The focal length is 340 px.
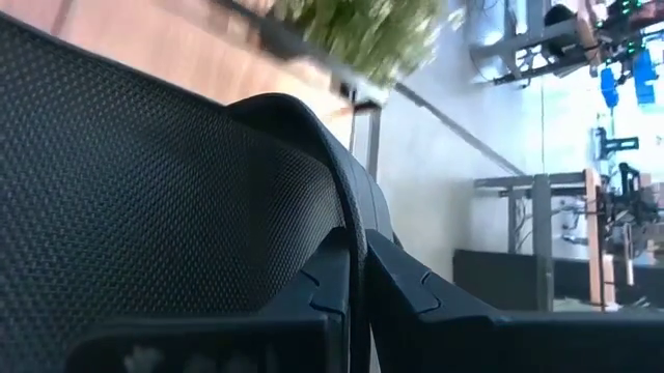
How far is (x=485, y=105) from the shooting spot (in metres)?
2.52

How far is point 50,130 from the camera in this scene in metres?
0.11

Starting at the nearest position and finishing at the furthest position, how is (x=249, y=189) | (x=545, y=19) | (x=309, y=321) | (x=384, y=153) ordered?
(x=309, y=321), (x=249, y=189), (x=384, y=153), (x=545, y=19)

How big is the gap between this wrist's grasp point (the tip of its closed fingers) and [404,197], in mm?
1770

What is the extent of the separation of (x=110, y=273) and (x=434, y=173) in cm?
205.2

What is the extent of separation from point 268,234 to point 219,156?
4.1cm

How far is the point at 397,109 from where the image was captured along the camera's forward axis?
5.953 ft

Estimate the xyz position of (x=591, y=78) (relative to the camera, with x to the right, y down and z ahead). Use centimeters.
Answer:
(291.3, -122.3, 373.4)

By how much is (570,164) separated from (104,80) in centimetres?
460.7

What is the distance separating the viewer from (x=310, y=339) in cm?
3.4

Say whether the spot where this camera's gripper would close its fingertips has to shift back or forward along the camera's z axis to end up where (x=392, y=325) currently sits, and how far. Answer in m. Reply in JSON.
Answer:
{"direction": "back", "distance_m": 0.036}

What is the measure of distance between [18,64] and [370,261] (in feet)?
0.42

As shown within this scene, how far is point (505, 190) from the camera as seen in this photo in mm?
2655

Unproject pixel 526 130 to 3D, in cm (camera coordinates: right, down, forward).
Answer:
(176.9, -52.2, 304.0)

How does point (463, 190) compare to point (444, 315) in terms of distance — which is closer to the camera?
point (444, 315)

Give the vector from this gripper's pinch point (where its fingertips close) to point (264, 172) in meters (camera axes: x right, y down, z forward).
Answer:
(-0.042, -0.026, 0.050)

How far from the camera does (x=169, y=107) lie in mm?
138

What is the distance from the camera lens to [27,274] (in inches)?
4.05

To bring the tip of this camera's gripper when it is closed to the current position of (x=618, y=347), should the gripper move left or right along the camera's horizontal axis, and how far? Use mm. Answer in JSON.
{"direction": "right", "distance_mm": 20}

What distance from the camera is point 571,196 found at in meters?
2.55

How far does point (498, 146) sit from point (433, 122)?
3.003 ft

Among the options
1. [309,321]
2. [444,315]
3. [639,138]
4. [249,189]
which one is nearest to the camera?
[309,321]

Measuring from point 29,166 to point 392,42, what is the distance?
0.28 m

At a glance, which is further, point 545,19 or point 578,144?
point 578,144

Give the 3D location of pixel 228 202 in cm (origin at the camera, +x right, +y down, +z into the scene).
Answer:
(-4.4, 0.7, 14.6)

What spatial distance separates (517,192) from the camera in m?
2.67

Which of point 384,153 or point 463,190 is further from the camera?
point 463,190
